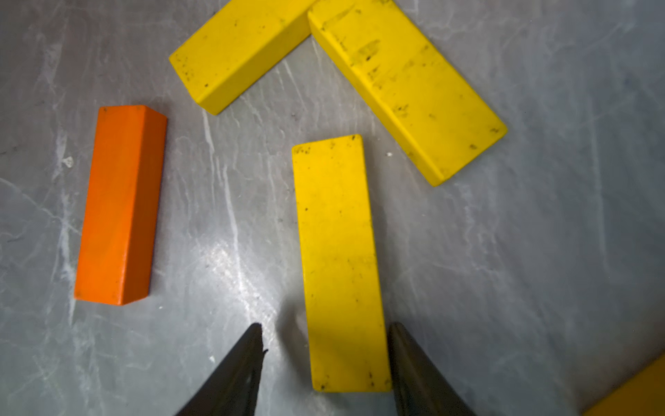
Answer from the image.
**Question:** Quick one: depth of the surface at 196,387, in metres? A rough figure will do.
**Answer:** Looks like 0.11 metres.

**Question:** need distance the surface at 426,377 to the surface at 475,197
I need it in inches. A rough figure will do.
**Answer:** Looks like 3 inches.

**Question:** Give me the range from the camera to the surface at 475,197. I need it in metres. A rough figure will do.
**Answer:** The depth is 0.10 metres.

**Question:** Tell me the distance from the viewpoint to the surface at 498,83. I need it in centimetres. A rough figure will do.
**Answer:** The depth is 10 centimetres.

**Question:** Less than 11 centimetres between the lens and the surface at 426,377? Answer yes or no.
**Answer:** yes

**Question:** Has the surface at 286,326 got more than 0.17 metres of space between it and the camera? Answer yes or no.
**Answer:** no

